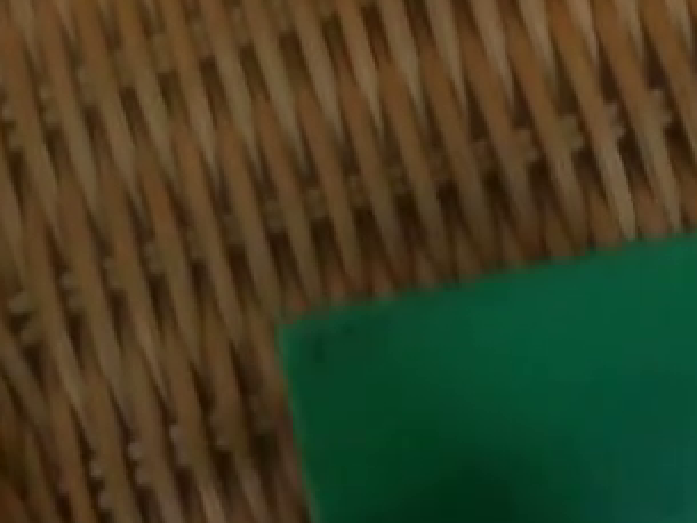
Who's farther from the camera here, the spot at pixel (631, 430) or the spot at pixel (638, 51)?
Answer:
the spot at pixel (638, 51)
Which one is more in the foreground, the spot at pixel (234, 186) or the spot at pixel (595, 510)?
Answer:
the spot at pixel (595, 510)
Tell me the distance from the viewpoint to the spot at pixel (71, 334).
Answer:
approx. 17.3 centimeters
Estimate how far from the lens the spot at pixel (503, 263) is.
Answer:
approx. 17.3 centimeters
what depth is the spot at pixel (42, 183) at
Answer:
approx. 17.6 centimeters
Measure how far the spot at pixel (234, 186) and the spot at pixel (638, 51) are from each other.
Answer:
approx. 5.2 centimeters
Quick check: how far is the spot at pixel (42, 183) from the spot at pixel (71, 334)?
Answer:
approx. 2.0 centimeters
